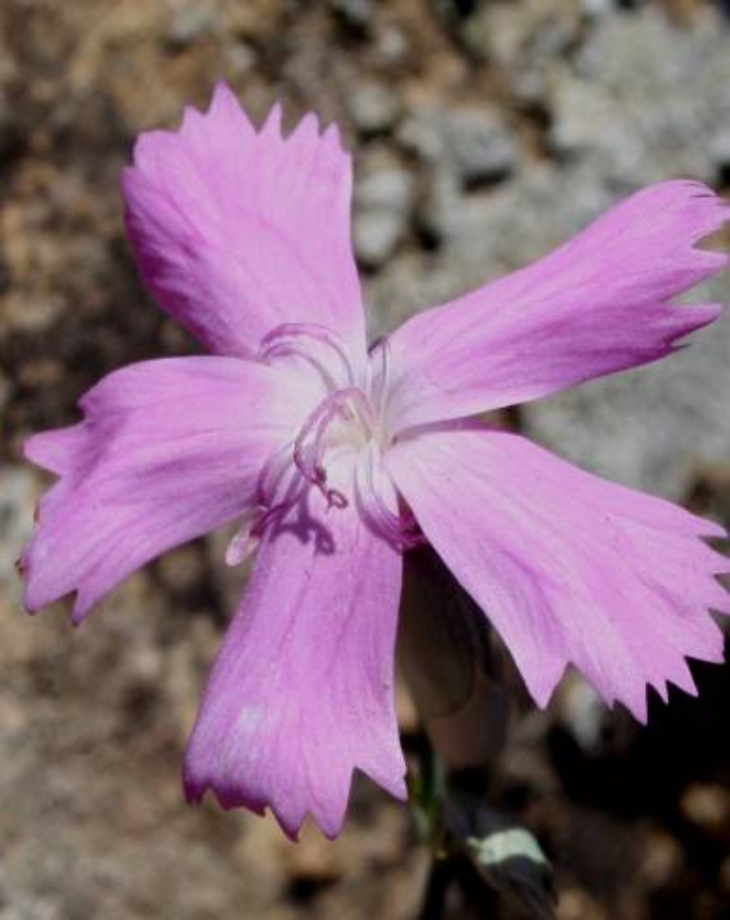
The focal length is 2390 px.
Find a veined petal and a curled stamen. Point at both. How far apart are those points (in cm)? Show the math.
Veined petal: at (304, 674), depth ≈ 8.4 cm
Curled stamen: at (319, 434), depth ≈ 8.7 cm
Offset across the image ≈ 0.8 cm
Depth offset = 8.7 - 8.4 = 0.3 cm
Straight-line distance = sqrt(offset across the image^2 + depth offset^2) = sqrt(0.8^2 + 0.3^2) = 0.9 cm
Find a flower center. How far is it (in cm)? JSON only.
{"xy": [327, 438], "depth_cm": 8.9}
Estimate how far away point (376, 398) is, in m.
0.090
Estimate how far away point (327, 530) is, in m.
0.087
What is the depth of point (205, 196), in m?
0.092
